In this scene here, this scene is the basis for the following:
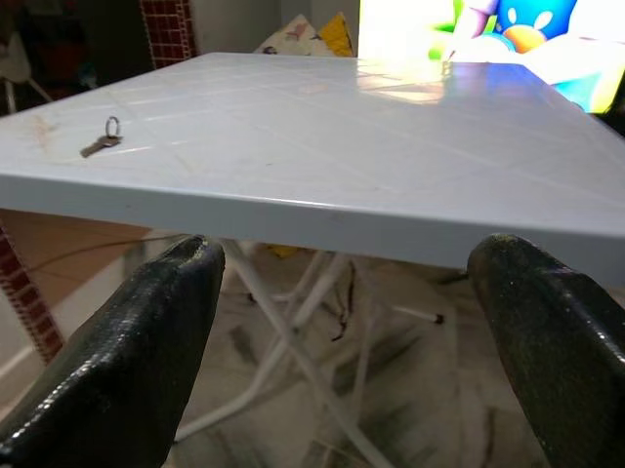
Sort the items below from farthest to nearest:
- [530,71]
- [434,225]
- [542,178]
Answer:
[530,71] > [542,178] > [434,225]

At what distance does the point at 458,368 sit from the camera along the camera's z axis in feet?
3.318

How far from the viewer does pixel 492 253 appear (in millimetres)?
92

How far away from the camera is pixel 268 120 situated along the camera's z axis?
50.8 cm

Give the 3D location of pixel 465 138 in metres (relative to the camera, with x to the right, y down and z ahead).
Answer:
(0.170, -0.100, 0.440)

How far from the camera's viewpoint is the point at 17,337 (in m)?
0.984

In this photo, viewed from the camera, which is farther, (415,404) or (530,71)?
(415,404)

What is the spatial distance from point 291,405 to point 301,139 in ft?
2.354

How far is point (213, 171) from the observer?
1.223ft

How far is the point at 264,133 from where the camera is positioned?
465mm

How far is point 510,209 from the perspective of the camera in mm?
303

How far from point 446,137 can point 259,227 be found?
247mm

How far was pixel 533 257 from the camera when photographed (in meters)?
0.080

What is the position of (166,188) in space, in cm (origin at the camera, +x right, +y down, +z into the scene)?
(-12.6, -3.5, 34.2)

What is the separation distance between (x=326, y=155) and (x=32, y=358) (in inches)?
41.09

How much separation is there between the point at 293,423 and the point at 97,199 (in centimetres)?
73.0

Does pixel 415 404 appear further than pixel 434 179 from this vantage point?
Yes

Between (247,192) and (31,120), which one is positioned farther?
(31,120)

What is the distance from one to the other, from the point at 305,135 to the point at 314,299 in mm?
298

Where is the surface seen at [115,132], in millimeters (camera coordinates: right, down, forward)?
(-240, -118, 481)

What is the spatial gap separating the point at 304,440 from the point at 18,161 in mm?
762

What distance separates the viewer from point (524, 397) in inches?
3.08

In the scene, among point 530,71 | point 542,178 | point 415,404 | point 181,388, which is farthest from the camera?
point 415,404
